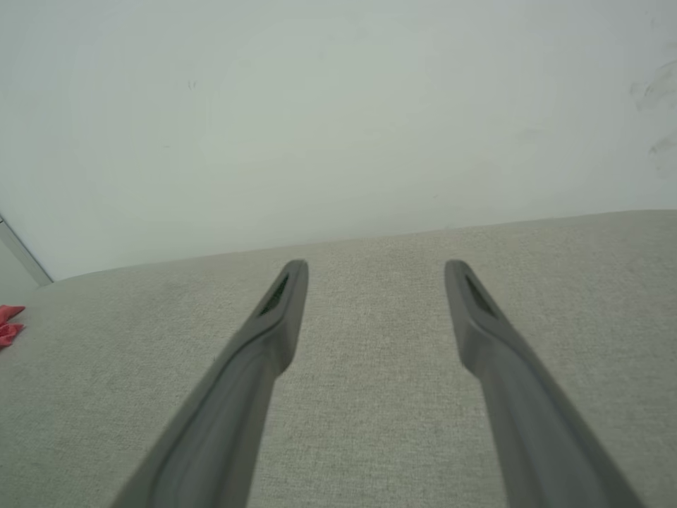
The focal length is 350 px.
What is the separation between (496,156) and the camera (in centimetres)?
55.2

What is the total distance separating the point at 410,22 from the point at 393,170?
0.736 feet

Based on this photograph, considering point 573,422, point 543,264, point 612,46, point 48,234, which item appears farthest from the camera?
point 48,234

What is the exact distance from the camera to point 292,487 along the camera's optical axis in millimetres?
218

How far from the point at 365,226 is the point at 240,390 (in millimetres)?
615

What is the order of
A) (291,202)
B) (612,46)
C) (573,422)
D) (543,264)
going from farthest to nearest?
(291,202) → (612,46) → (543,264) → (573,422)

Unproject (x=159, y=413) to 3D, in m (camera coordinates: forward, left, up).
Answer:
(0.296, 0.148, -0.132)

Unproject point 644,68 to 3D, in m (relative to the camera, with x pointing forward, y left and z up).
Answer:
(0.439, -0.444, 0.271)

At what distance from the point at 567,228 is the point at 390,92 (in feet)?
1.105

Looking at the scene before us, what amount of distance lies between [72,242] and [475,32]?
98.0 centimetres

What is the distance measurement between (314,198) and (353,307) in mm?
365

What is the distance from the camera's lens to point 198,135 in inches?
25.83

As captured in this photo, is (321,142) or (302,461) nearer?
(302,461)

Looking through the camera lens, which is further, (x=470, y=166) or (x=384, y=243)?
(x=470, y=166)

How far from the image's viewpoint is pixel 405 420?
23.1cm

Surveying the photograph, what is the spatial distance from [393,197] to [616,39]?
0.405 m

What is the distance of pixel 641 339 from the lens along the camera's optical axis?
234mm

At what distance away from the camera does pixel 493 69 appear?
0.490 meters

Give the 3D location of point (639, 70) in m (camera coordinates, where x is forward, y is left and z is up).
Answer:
(0.442, -0.438, 0.268)

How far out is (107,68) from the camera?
0.631 m

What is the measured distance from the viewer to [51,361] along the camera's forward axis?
15.95 inches

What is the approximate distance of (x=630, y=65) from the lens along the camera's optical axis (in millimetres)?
442

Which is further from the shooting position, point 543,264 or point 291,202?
point 291,202
